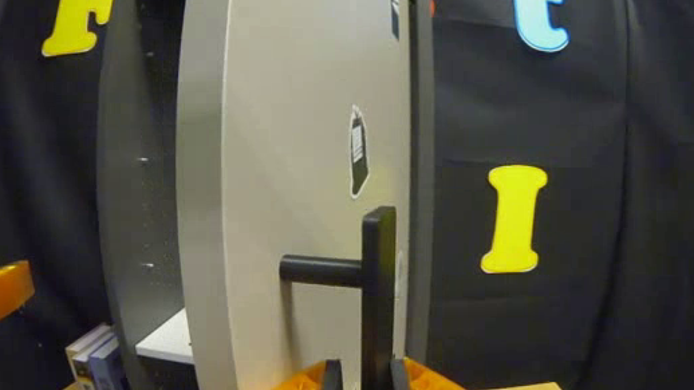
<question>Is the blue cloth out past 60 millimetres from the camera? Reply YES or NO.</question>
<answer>No blue cloth in view.</answer>
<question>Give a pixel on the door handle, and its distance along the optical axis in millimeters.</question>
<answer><373, 304>, 131 millimetres</answer>
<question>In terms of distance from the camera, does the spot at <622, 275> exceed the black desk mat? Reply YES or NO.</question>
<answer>No black desk mat in view.</answer>
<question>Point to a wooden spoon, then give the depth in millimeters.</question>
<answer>Not in this picture.</answer>
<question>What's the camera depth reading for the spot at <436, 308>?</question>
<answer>About 1074 millimetres.</answer>
